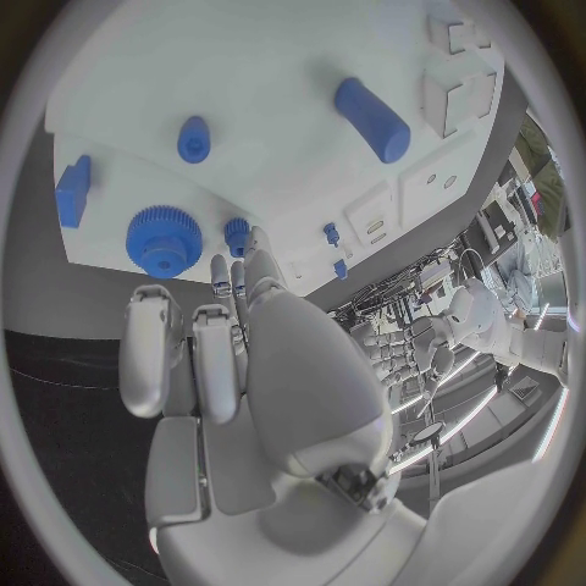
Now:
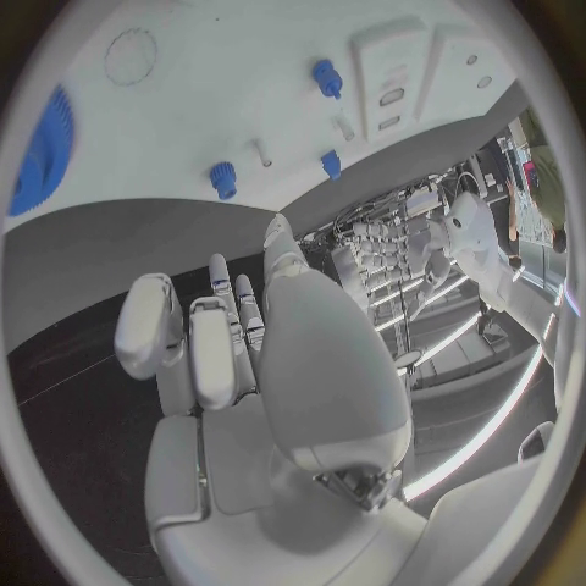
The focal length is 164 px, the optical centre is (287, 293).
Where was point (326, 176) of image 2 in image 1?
[337, 276]
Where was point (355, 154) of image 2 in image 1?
[358, 259]
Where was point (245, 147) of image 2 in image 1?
[285, 265]
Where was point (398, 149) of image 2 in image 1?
[395, 245]
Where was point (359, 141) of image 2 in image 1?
[359, 252]
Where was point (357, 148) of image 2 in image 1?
[358, 256]
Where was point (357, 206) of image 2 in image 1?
[372, 287]
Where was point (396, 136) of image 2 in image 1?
[388, 240]
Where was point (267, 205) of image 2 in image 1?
[296, 294]
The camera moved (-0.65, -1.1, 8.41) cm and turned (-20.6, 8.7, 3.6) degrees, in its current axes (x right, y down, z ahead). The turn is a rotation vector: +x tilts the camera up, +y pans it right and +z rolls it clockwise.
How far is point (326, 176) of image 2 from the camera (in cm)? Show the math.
In image 1: (337, 276)
Lens distortion: too large to triangulate
Depth ≈ 21.7 cm
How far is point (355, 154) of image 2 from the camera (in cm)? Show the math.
In image 1: (358, 259)
Lens distortion: too large to triangulate
Depth ≈ 17.6 cm
